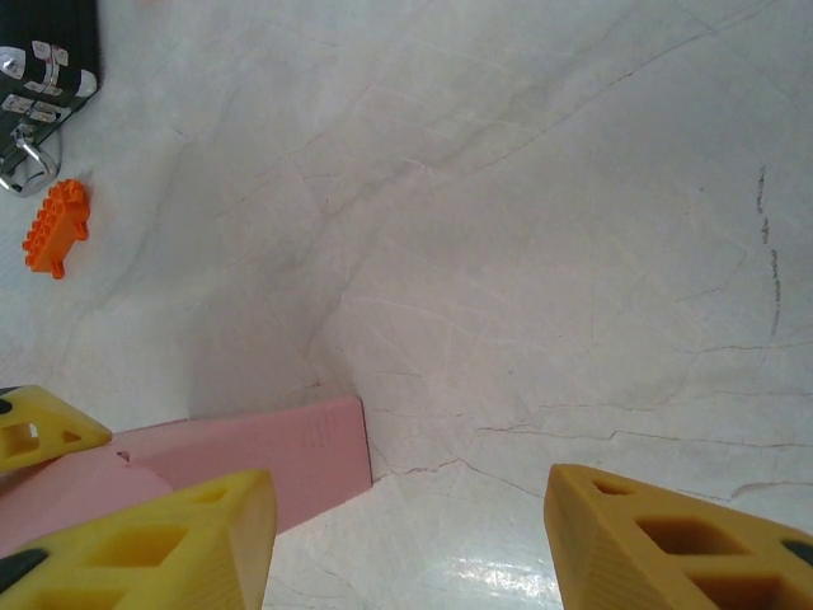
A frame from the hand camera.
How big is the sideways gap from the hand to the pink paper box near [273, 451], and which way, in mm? 49 millimetres left.
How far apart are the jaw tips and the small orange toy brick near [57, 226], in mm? 444 millimetres.
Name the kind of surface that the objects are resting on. A pale, marble-look surface
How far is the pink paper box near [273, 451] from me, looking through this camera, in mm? 187 millimetres.
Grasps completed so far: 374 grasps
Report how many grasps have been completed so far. So far, 374 grasps have been completed.
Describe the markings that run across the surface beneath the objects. It has thin, irregular dark and reddish-brown veins, along with some faint scratches.
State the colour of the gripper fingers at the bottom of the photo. The gripper fingers are yellow.
